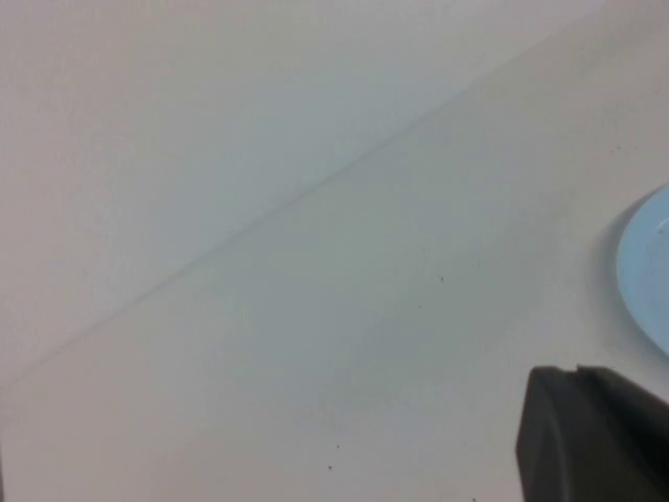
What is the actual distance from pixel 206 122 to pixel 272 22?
95 mm

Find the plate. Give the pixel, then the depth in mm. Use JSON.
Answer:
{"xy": [650, 272], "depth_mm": 420}

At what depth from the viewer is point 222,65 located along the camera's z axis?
50.2 cm

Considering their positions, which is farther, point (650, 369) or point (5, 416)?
point (5, 416)

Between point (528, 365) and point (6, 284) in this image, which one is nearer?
point (528, 365)

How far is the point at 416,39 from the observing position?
0.567 m

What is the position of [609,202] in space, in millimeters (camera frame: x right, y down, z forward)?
(201, -40, 471)

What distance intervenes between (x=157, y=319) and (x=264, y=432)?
18.2cm

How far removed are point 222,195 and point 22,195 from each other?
158 millimetres

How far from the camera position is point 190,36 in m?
0.479

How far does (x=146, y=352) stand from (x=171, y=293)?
65 mm

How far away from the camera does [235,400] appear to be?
1.590 feet

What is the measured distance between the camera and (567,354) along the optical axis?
0.405 m

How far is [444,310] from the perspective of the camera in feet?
1.518

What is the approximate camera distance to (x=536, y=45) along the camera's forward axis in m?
0.628

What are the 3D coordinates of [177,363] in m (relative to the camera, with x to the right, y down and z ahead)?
(-0.134, 0.089, 0.535)

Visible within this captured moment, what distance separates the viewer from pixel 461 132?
589 mm
